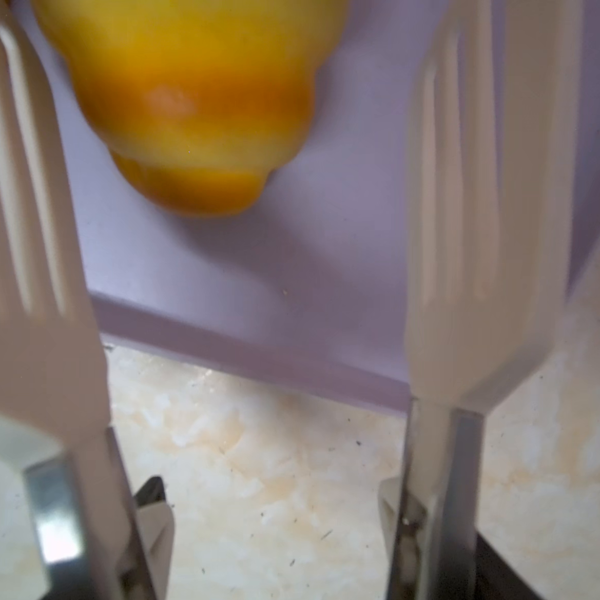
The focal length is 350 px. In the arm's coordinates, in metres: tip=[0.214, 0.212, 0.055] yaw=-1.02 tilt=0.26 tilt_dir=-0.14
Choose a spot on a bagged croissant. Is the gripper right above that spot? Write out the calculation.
Bagged croissant: pixel (192, 75)
Spot straight below the gripper: (259, 401)
Gap right in the picture ≈ -0.016 m
Gap up in the picture ≈ 0.096 m
Picture right, in the arm's axes = (cos(yaw), sin(yaw)) = (cos(-1.02), sin(-1.02)) = (0.523, -0.852)
Picture up, in the arm's axes = (-sin(yaw), cos(yaw)) = (0.852, 0.523)
Move = gap right × picture right + gap up × picture up = -0.016 × (0.523, -0.852) + 0.096 × (0.852, 0.523) = (0.073, 0.064) m
Target = tip + move = (0.214, 0.212) + (0.073, 0.064) = (0.287, 0.276) m
Distance to move = √(0.073² + 0.064²) = 0.097 m
Lined up (within 0.02 m)? 0.097 ≥ 0.02, so no
